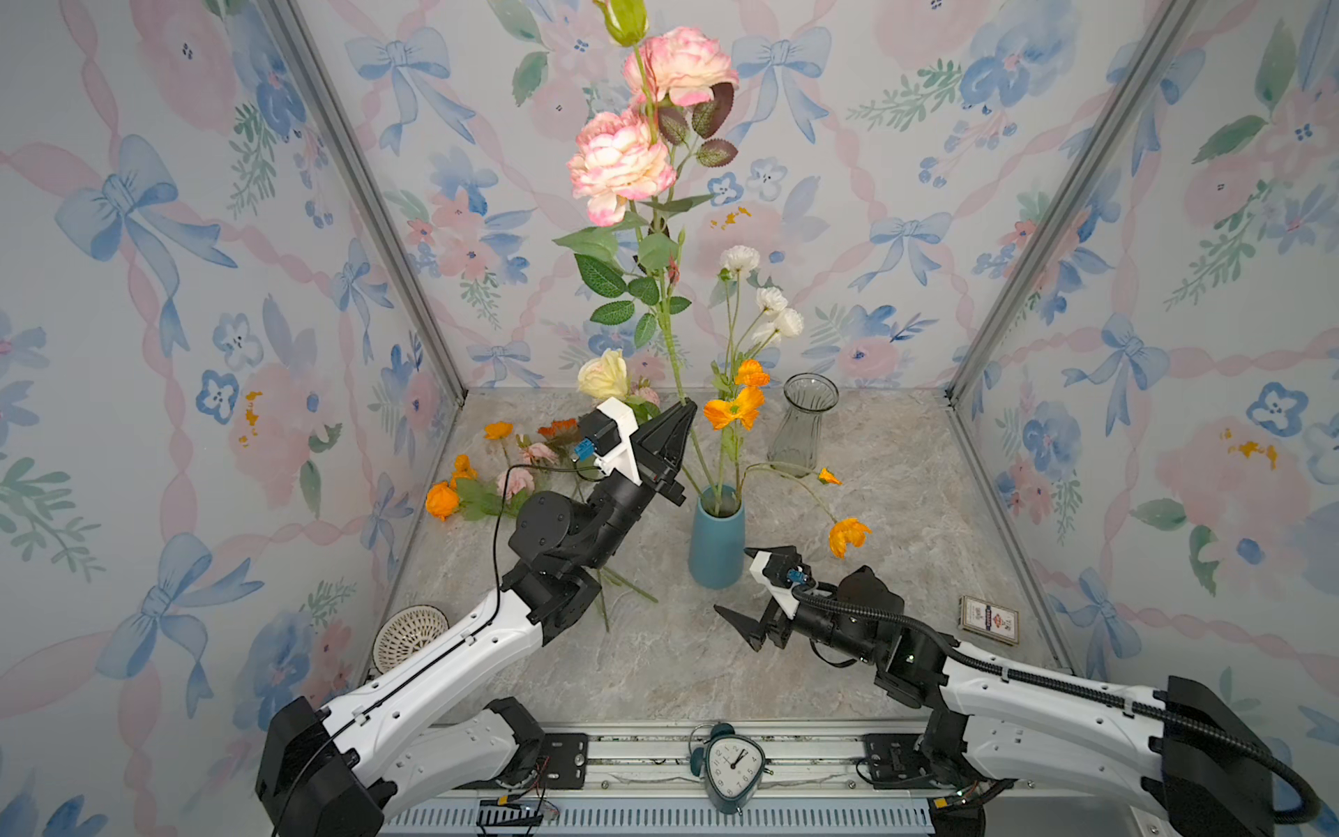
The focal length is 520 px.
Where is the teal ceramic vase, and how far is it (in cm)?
(719, 520), 77.4 cm
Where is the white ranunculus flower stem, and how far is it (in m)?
(770, 318), 0.769 m
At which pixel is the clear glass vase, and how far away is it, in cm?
(793, 448), 111.4 cm
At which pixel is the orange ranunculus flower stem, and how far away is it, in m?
(444, 498), 0.996 m
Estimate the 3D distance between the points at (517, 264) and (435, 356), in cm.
29.5
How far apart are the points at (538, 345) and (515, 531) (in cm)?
78.3
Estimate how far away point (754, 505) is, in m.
1.04
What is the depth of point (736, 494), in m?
0.79
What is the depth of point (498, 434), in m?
1.11
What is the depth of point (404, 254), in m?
0.99
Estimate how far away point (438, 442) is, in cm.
119.9
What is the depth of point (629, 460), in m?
0.51
